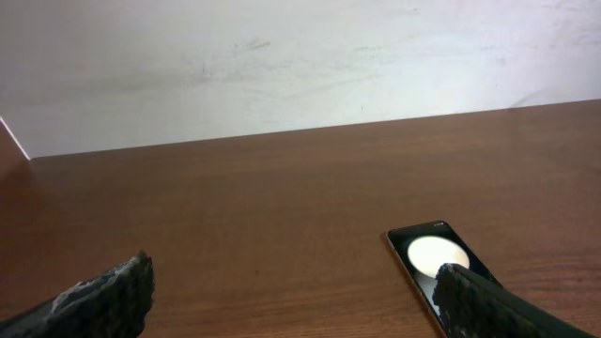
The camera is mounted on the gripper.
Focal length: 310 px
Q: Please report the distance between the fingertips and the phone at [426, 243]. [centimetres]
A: 26.7 cm
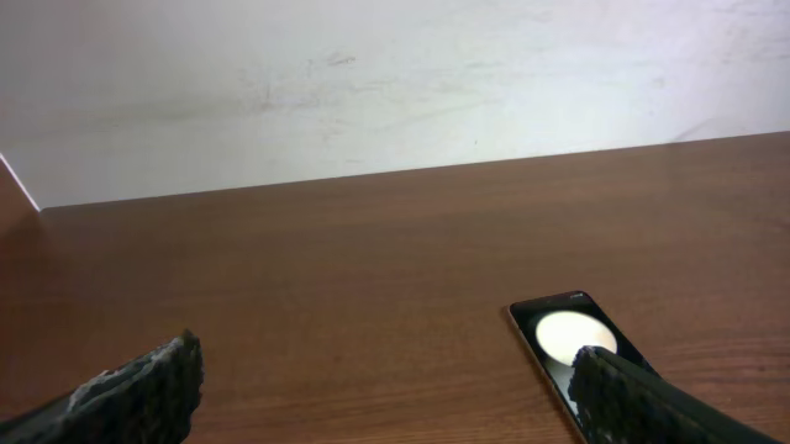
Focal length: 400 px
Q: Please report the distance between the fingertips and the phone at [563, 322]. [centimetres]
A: 26.7 cm
